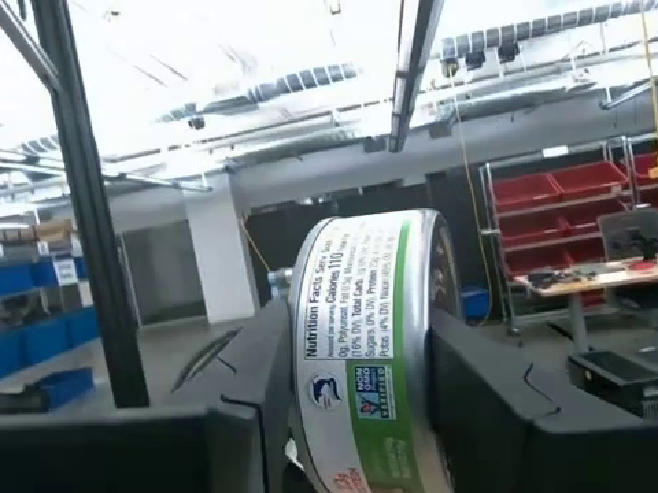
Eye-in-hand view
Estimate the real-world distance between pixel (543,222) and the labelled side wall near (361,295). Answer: 14.8 ft
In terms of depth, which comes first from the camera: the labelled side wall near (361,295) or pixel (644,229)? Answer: the labelled side wall near (361,295)
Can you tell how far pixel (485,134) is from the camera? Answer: 15.7 ft
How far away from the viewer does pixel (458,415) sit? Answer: 0.3 ft
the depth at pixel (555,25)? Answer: 12.6 ft
